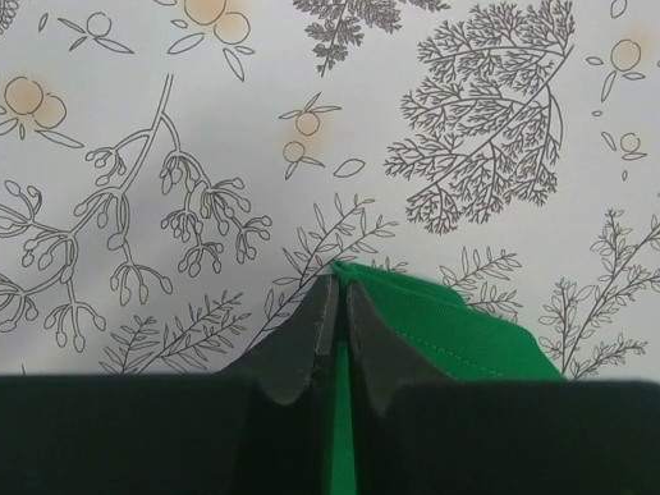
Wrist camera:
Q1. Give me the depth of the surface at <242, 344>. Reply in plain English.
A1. Maybe 6.2 in.

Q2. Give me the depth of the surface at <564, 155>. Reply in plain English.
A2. Maybe 5.8 in.

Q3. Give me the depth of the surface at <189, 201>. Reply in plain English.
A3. Maybe 5.8 in.

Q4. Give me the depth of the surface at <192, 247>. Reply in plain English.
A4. Maybe 5.9 in.

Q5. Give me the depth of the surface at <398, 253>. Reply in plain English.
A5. Maybe 6.0 in.

